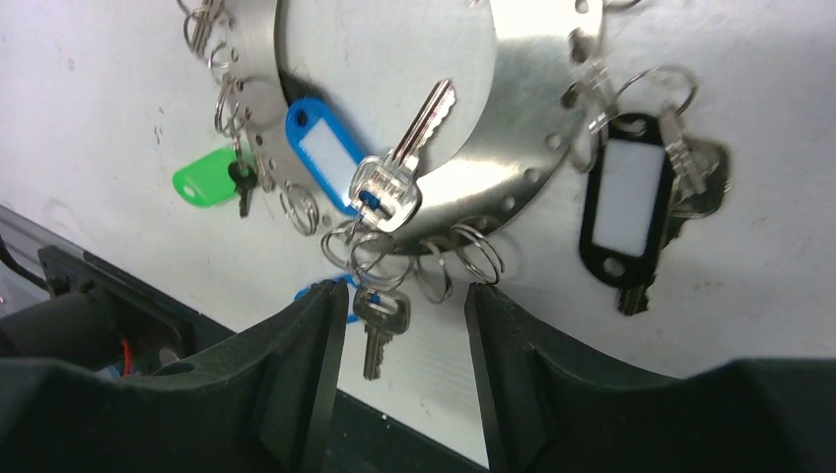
the black-tagged key seen at (x=244, y=177) left-right relation to gripper:
left
lateral correction for the silver key seen at (x=382, y=307):
left
remaining stroke from the gripper tips to the silver key seen at (x=382, y=307):
8 millimeters
the green tag forward offset from the gripper tips along the approach axis:
66 millimeters
